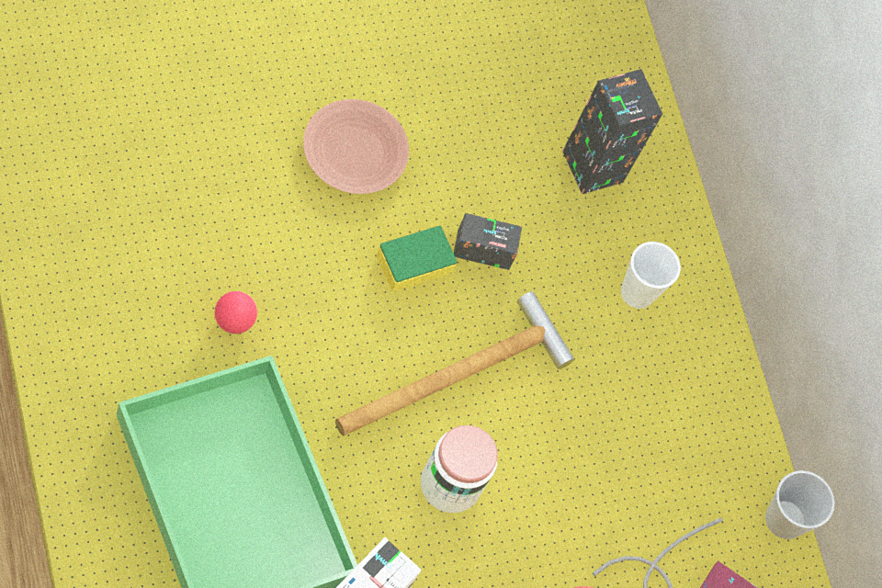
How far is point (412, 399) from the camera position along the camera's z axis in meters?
3.024

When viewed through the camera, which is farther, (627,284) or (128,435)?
(627,284)

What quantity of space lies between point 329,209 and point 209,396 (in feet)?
1.080

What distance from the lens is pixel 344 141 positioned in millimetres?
3185

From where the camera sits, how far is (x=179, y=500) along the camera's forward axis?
2922 mm

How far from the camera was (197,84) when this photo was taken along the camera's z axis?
3.182 metres

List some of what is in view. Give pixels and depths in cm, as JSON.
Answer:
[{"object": "box", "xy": [487, 241], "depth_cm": 310.6}, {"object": "ball", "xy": [235, 312], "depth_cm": 299.0}]

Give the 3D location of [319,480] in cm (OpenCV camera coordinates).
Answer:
(-15.6, 23.9, 292.4)

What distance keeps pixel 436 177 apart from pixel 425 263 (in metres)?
0.157

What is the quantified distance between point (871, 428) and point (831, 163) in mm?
376

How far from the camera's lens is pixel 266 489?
295.1 cm

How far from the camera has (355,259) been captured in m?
3.116

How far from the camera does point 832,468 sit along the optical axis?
3339 mm

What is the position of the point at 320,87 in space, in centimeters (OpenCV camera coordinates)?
(-17.0, -29.0, 321.7)

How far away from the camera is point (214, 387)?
117.66 inches

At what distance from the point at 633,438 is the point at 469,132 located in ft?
1.640

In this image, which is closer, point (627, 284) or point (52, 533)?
point (52, 533)

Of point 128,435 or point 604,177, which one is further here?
point 604,177
